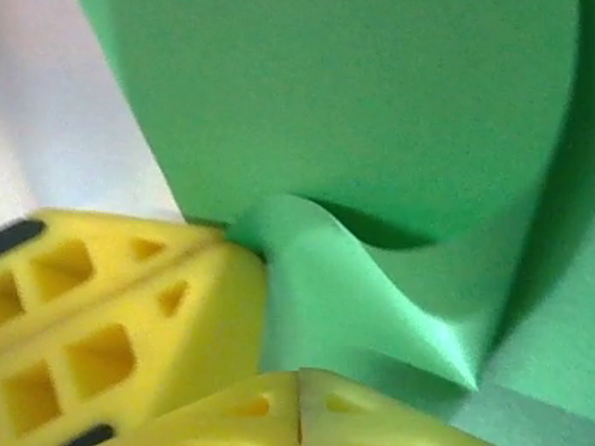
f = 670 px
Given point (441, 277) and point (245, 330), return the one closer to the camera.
point (441, 277)
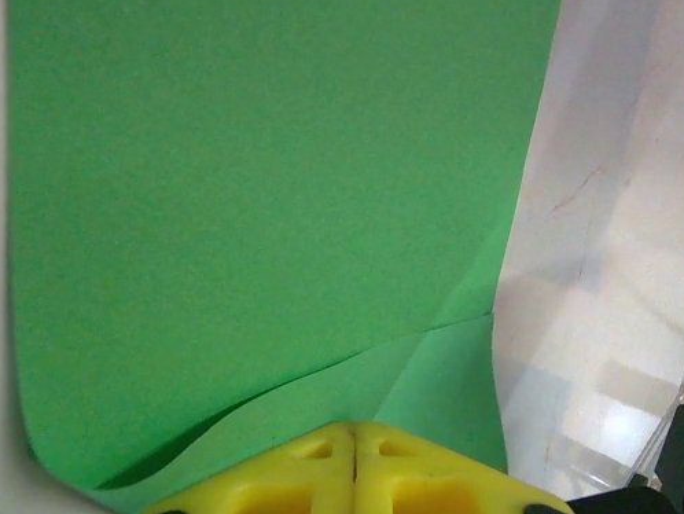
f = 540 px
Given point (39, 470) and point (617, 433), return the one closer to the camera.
point (39, 470)
